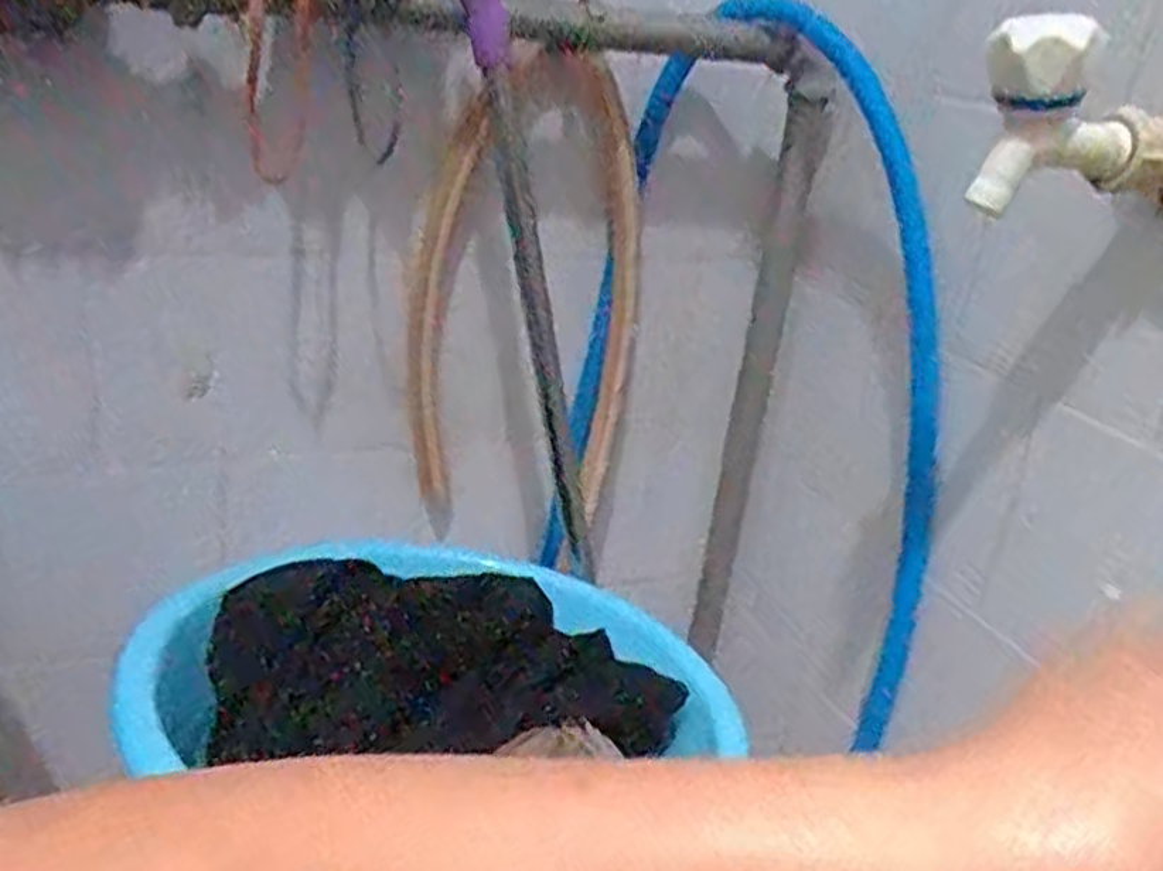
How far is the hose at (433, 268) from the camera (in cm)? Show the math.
Edge pixels: (587, 53), (587, 516)
Actual size ≈ 34.7 cm
Apparent size = 516 − 53 = 463 px
Focal length ≈ 1010 px
Depth = focal length × actual size ÷ apparent size = 1010 × 34.7 ÷ 463 = 75.7 cm
